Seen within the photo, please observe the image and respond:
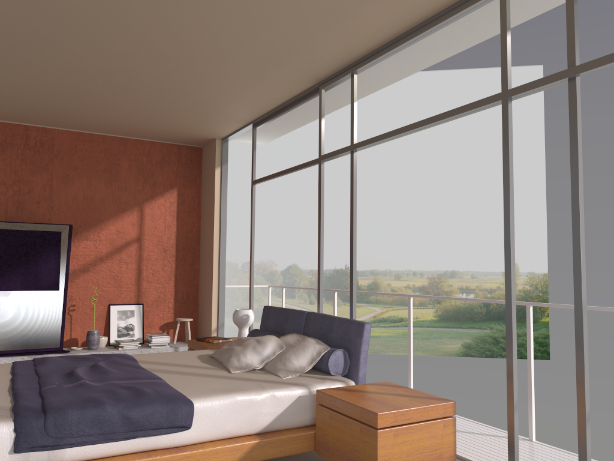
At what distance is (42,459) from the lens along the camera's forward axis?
263 centimetres

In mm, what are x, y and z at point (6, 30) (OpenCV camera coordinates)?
(-2356, -1570, 4174)

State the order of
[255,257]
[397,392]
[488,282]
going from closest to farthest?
[397,392] < [488,282] < [255,257]

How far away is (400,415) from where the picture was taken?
2.84 m

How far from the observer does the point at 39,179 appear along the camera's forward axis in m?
6.90

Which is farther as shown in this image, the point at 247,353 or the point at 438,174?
the point at 438,174

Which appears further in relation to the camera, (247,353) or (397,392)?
(247,353)

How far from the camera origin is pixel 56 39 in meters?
4.34

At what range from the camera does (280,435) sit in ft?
10.6

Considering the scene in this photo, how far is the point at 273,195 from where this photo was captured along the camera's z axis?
24851 millimetres

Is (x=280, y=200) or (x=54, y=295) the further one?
(x=280, y=200)

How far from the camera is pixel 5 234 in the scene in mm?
6328

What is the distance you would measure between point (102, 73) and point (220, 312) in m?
3.58

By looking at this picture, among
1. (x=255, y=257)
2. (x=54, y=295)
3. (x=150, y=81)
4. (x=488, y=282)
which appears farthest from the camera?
(x=255, y=257)

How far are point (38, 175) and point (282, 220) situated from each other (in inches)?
706

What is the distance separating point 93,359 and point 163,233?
374cm

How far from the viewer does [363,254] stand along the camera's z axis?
78.5ft

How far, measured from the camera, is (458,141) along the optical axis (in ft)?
77.4

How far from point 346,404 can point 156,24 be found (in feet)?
10.1

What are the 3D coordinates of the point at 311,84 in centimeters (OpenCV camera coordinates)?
(4, -146, 531)

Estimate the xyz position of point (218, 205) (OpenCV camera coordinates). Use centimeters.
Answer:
(-125, -35, 749)

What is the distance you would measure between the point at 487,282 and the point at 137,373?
21320 mm

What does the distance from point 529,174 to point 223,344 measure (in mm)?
20829
